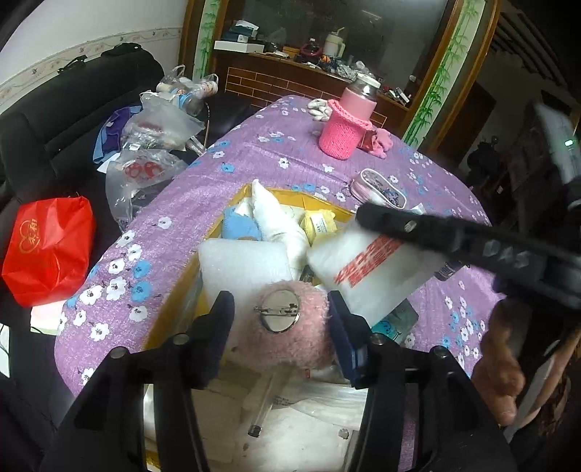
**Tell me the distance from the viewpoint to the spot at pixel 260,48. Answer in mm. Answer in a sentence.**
I'd say 965mm.

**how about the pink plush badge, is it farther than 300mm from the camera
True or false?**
False.

